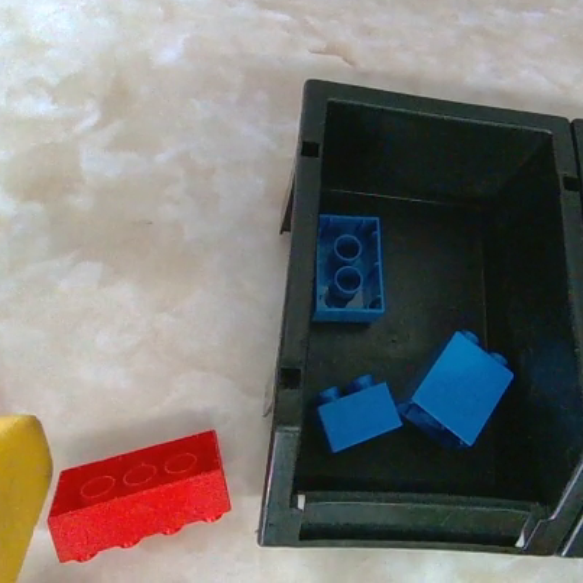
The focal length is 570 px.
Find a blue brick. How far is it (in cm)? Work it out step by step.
Position in the image: (347, 258)
Edges: (348, 321), (353, 217)
Size in pixels = √((353 − 348)² + (321 − 217)²) = 104 px
Real size ≈ 5.0 cm
Depth = focal length × real size / size in pixels = 570 × 5.0 / 104 = 27.4 cm
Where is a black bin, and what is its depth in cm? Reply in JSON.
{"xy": [470, 185], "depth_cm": 29.4}
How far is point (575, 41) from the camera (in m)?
0.384
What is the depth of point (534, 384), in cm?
24.0
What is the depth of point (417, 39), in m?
0.361
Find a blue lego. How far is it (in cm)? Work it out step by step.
Position in the image: (450, 405)
Edges: (428, 434), (490, 353)
Size in pixels = √((490 − 428)² + (434 − 353)²) = 102 px
Real size ≈ 4.5 cm
Depth = focal length × real size / size in pixels = 570 × 4.5 / 102 = 25.1 cm
